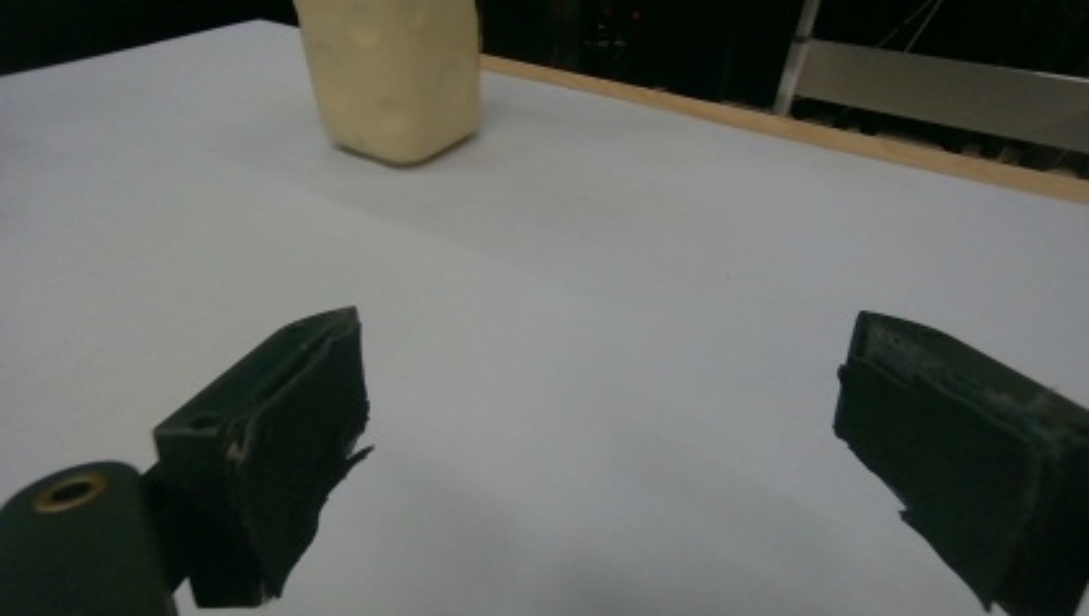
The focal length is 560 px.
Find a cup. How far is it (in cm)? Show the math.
Location: (391, 78)
Edge pixels: (312, 83), (479, 83)
Span in pixels = 479 − 312 = 167 px
Physical span ≈ 9.8 cm
Distance = focal length × physical span ÷ span in pixels = 560 × 9.8 ÷ 167 = 32.9 cm
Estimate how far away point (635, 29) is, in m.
1.847
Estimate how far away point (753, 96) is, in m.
1.632
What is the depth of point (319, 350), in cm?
7.7
